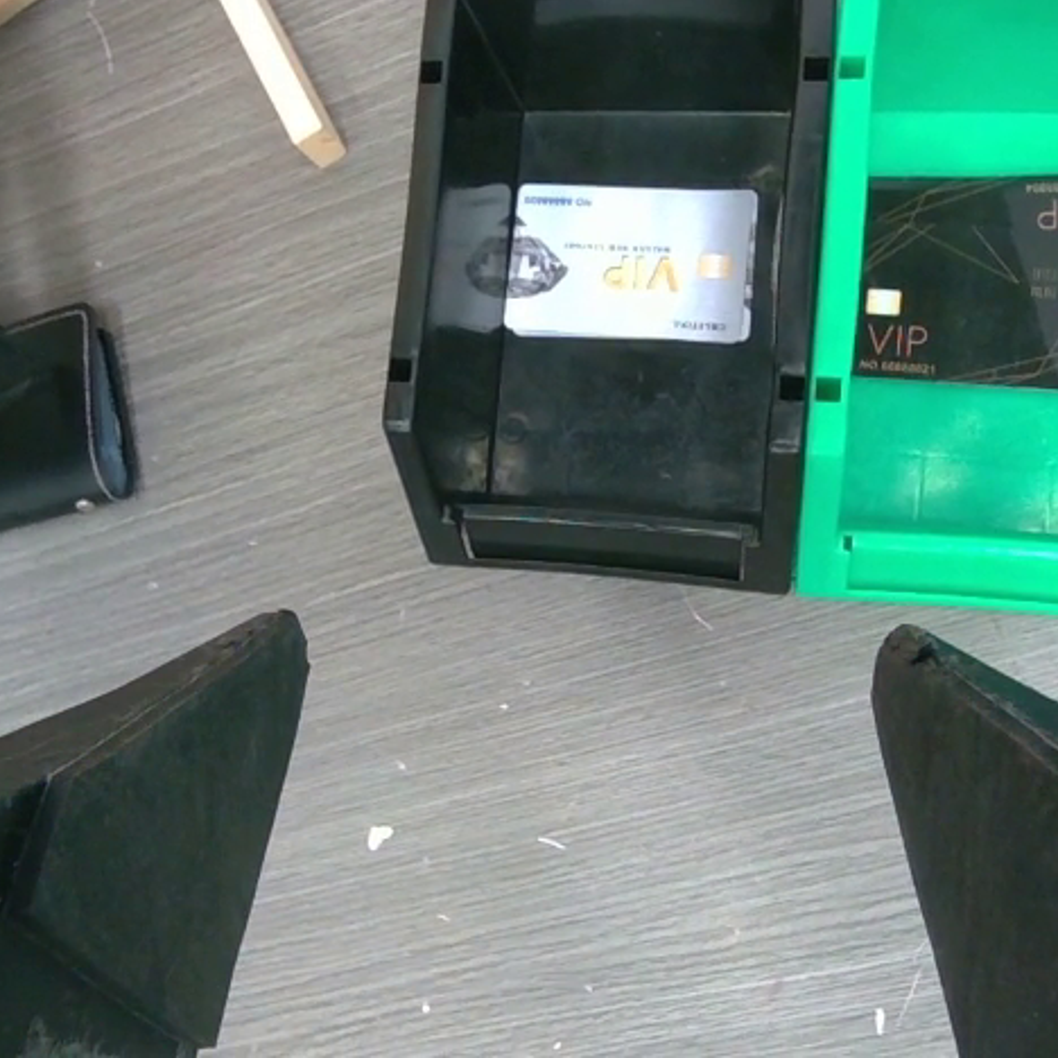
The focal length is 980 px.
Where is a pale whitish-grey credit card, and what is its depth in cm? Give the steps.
Pixel: (631, 256)
Edges: (509, 258), (751, 267)
Size in pixels = sqrt((751 - 509)^2 + (267 - 258)^2) = 242 px
Real size ≈ 8.7 cm
Depth = focal length * real size / size in pixels = 980 * 8.7 / 242 = 35.2 cm
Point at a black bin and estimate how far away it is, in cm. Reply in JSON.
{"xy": [625, 91], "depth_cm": 34.0}
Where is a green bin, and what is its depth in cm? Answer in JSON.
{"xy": [1004, 498], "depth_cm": 32.6}
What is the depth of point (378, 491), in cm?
36.5
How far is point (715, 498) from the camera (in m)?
0.341
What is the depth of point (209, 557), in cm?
37.5
